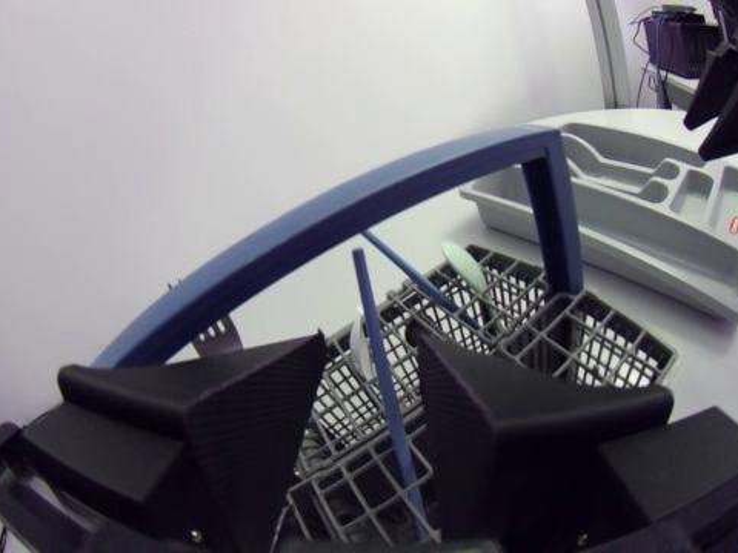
Say how far the thin blue utensil handle at [375, 361] is from point [259, 320]. -> about 374 mm
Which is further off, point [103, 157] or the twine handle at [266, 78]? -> I don't see any twine handle in this image.
Give the pixel coordinates of the blue arched handle. -> [372, 194]
What's the z-distance of the mint green spoon from the camera? -> about 174 mm
